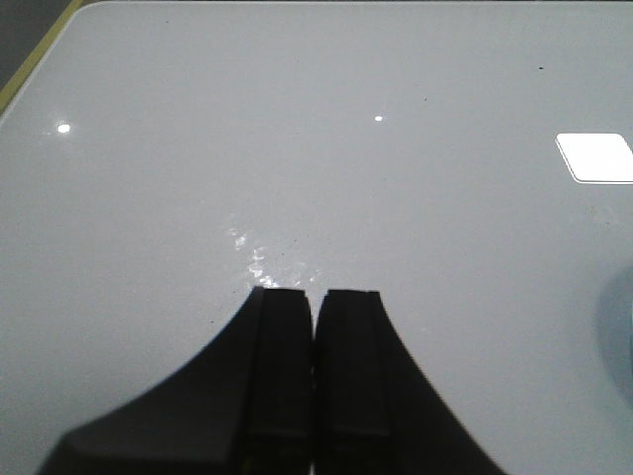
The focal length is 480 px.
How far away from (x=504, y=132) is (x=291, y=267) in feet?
0.935

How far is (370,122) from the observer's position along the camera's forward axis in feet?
1.761

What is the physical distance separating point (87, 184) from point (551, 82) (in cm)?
53.1

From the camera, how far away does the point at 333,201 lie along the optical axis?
0.454 metres

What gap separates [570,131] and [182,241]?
0.416 meters

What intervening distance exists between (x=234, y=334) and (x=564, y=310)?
0.352 meters

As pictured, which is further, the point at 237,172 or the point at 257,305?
the point at 237,172

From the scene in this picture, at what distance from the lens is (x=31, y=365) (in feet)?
1.137

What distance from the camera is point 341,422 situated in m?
0.074

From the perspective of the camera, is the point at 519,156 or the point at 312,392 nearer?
the point at 312,392

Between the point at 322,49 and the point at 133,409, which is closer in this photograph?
the point at 133,409

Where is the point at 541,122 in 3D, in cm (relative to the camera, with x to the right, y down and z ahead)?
(24.5, -10.2, 53.4)

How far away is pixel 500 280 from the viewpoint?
39.3 centimetres

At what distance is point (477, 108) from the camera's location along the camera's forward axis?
553 mm

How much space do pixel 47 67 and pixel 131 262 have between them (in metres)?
0.353

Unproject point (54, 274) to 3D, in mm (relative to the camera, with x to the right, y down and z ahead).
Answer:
(-214, 48, 399)

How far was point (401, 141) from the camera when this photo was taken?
51.4 cm

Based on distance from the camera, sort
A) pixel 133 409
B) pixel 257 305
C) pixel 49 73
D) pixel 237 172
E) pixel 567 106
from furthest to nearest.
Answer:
pixel 49 73, pixel 567 106, pixel 237 172, pixel 257 305, pixel 133 409

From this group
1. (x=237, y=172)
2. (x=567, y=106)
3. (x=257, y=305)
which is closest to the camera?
(x=257, y=305)

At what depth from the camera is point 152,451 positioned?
6.1cm

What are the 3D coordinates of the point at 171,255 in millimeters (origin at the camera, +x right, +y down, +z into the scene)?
(-124, 34, 412)

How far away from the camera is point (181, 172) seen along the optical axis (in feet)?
1.583

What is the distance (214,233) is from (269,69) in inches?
10.61
